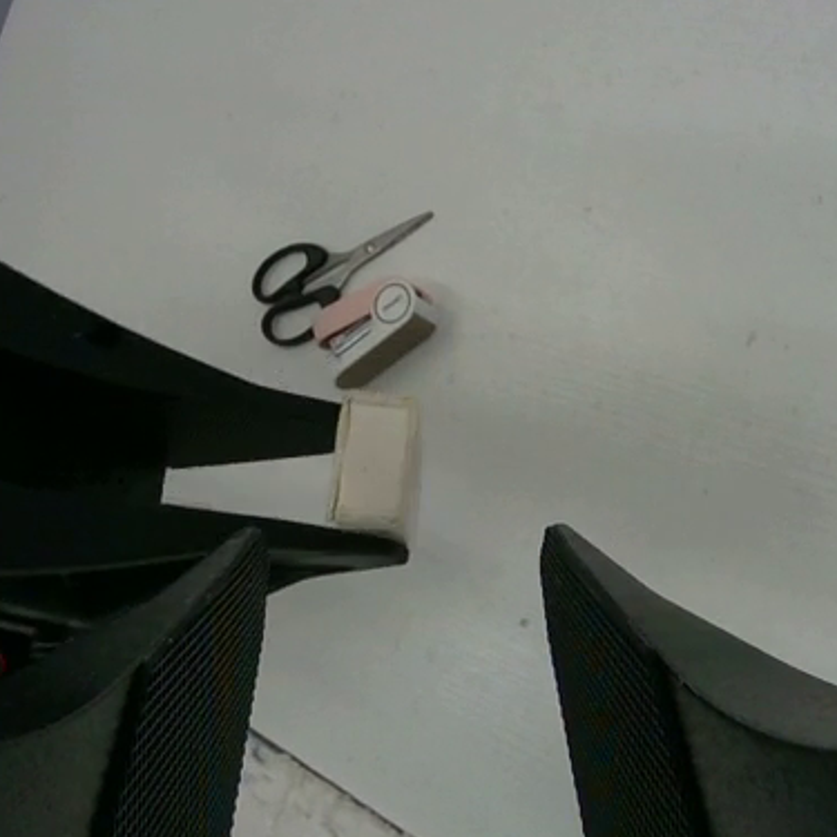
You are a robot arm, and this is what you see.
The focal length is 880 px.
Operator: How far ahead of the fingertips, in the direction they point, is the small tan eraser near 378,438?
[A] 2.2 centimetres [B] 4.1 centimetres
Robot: B
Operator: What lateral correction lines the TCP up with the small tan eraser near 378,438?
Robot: left 0.6 centimetres
